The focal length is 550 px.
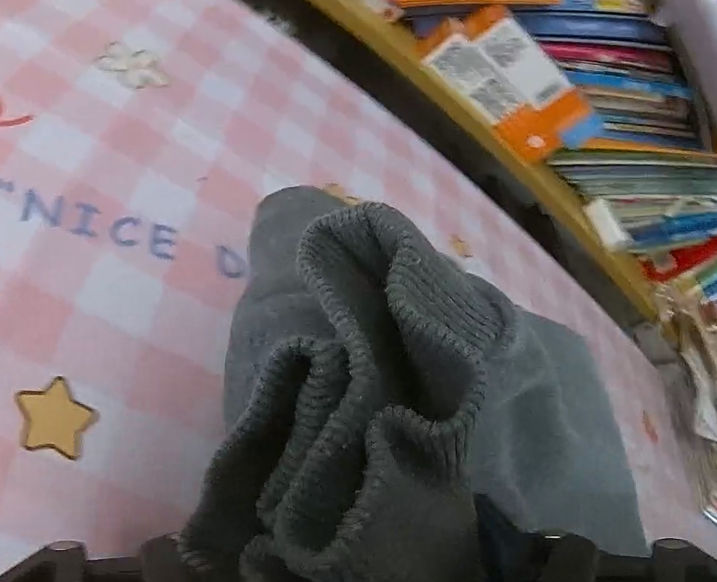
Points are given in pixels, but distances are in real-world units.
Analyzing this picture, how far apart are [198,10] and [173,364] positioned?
25.6 cm

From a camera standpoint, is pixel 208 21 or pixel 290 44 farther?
pixel 290 44

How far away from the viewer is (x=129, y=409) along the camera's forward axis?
0.161 meters

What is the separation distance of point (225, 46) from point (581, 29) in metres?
0.322

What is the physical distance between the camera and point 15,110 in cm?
18.7

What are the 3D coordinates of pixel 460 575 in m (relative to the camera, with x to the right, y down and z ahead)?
(0.018, 0.051, 0.089)

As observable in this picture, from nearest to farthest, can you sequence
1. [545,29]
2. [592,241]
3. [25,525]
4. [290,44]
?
[25,525]
[290,44]
[545,29]
[592,241]

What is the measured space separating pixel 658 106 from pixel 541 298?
0.259 m

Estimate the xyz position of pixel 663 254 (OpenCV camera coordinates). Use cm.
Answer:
(38.9, -5.9, 63.6)

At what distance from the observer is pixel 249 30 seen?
35.0 cm

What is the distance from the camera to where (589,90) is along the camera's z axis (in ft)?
1.585

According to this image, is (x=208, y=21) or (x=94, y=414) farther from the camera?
(x=208, y=21)

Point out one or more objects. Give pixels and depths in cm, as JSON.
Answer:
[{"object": "bedding before crowded bookshelves", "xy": [594, 50], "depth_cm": 45.3}]

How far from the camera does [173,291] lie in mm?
198

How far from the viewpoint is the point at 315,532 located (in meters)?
0.086

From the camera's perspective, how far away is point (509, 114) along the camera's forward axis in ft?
1.490

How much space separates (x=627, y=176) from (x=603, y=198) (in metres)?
0.044

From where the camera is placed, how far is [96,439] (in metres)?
0.148
